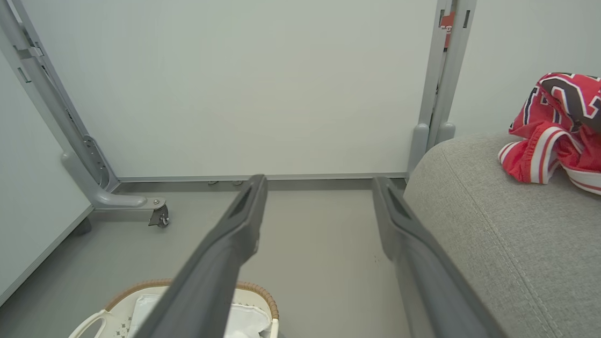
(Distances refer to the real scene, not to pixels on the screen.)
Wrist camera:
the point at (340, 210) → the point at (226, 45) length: 53.5 cm
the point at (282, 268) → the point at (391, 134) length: 45.1 cm
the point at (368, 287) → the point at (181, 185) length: 71.4 cm
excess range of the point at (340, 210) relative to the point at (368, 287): 19.8 cm
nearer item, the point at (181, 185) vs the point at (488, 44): The point at (488, 44)
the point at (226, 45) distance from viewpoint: 62.5 cm
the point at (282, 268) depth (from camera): 64.3 cm
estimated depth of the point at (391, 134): 71.5 cm
